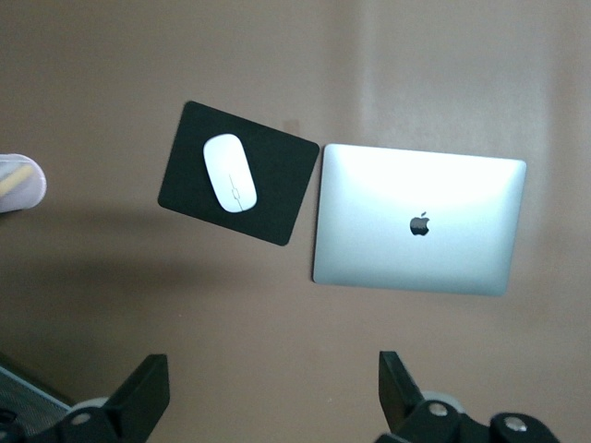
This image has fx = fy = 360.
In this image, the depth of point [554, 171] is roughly 21 inches.
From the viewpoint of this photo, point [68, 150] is 21 inches away.
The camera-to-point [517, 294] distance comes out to 22 inches.
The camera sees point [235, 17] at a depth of 20 inches.
